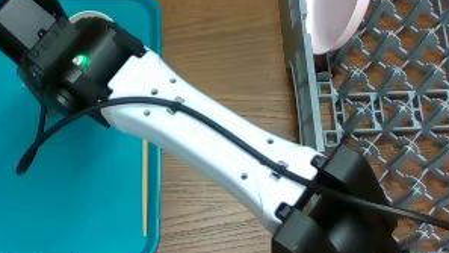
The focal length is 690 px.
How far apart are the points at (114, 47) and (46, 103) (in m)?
0.203
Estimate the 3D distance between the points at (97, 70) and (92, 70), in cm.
0.4
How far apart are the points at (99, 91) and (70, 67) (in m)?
0.035
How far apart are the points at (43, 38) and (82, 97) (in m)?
0.078
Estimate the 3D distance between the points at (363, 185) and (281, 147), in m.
0.065
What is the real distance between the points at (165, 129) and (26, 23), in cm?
17.0
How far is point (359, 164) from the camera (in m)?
0.497
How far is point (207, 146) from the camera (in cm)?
52.4
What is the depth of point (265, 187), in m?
0.502
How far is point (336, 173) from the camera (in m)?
0.497
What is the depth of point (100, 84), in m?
0.557
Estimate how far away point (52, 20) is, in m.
0.619
